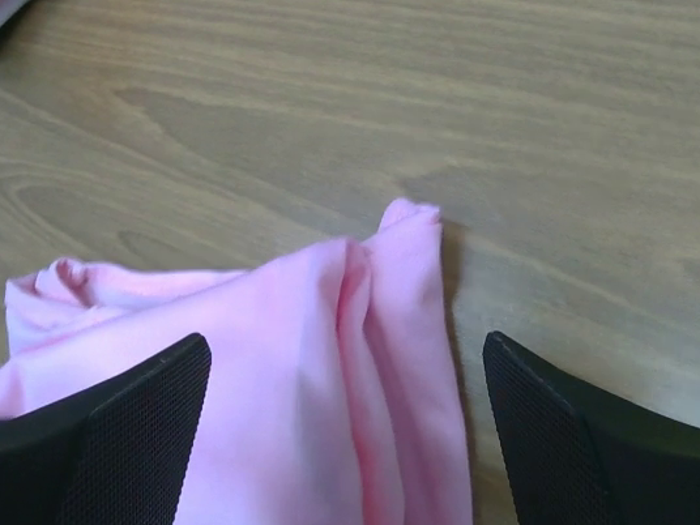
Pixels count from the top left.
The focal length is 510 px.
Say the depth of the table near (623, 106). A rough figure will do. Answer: 7 in from the camera.
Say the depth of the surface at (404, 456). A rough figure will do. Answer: 7 in from the camera.
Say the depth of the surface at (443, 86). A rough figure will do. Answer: 9 in from the camera.
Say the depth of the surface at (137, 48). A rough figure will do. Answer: 12 in from the camera.
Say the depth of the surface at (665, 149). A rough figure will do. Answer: 7 in from the camera.
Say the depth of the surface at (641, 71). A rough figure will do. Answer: 7 in from the camera.
